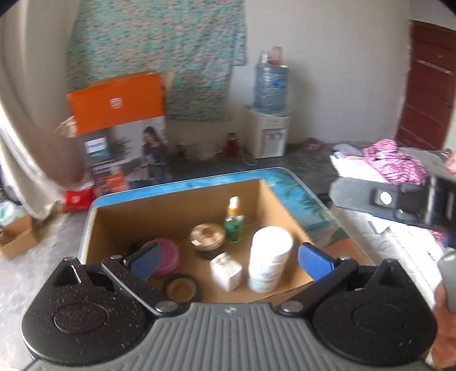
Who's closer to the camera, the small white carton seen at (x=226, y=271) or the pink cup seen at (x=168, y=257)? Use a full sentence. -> In the depth comparison of the small white carton seen at (x=226, y=271) and the pink cup seen at (x=168, y=257), the closer one is the small white carton.
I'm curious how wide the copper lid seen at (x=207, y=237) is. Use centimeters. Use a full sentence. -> The true width of the copper lid seen at (x=207, y=237) is 6.4 cm.
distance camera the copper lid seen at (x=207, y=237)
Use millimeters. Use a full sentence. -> Relative to the camera, the copper lid seen at (x=207, y=237) sits at a depth of 373 mm.
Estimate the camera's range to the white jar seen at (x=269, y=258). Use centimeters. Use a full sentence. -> Measured from the camera, the white jar seen at (x=269, y=258) is 26.9 cm away.
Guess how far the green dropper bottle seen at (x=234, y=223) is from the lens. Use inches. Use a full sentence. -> From the viewpoint of this photo, the green dropper bottle seen at (x=234, y=223) is 15.4 in away.
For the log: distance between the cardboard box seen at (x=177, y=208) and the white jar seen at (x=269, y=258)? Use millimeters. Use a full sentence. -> The distance separating the cardboard box seen at (x=177, y=208) and the white jar seen at (x=269, y=258) is roughly 194 mm.
